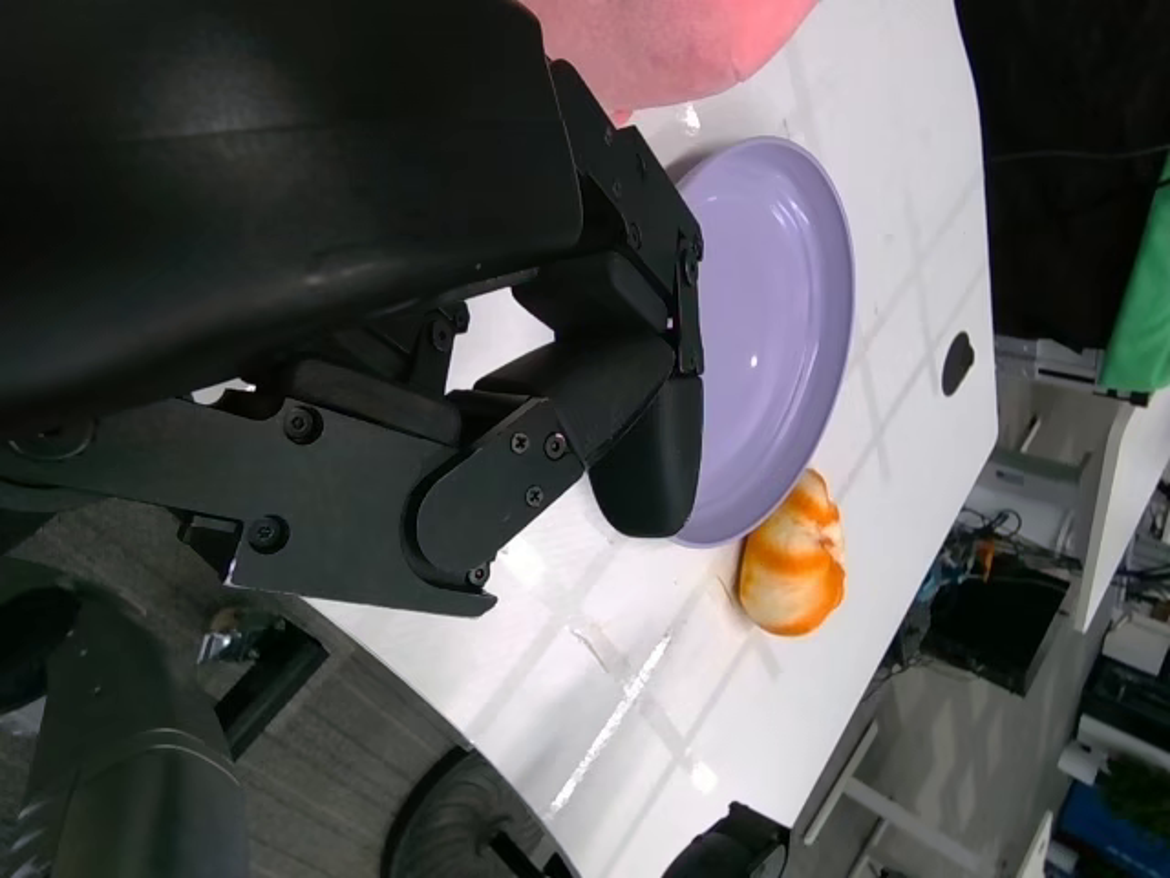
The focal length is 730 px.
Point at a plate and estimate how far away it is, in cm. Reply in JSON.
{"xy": [777, 251], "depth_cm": 39.2}
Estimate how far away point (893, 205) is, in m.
0.488
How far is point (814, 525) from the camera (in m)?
0.460
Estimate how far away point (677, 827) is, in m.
0.498
